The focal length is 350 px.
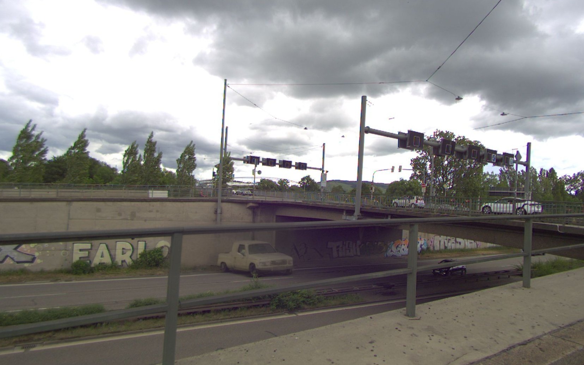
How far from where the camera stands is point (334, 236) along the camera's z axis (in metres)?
43.1

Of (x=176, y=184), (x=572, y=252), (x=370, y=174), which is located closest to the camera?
(x=572, y=252)

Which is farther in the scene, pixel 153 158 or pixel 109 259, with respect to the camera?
pixel 153 158

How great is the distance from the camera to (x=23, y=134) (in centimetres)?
3461

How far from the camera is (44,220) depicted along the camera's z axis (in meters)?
27.2

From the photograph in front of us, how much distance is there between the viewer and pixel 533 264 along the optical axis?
4038cm

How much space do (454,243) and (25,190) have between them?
60.0 meters

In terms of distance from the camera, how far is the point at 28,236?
26613 millimetres

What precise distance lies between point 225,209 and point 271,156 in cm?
2356

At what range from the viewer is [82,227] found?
28.7 m

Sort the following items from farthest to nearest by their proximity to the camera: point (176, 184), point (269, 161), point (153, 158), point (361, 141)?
1. point (269, 161)
2. point (153, 158)
3. point (176, 184)
4. point (361, 141)

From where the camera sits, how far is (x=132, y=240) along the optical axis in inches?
1208

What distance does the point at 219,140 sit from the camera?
3489 cm

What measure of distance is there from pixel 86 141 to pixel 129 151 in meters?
4.52

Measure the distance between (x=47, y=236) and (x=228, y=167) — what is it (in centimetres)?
2908

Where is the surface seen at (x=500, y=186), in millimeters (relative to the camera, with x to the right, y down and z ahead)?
(47248, 803, 80644)

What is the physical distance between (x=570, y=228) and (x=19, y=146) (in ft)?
144

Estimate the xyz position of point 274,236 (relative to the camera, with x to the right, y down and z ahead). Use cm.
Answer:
(-200, 578, 3831)

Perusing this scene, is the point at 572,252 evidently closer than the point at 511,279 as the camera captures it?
Yes

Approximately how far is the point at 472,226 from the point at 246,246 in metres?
23.0

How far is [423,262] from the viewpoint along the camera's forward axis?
4266 centimetres

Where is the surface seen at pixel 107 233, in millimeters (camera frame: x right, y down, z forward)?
(-16144, 4294, 29607)

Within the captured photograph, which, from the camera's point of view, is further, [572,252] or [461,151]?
[461,151]
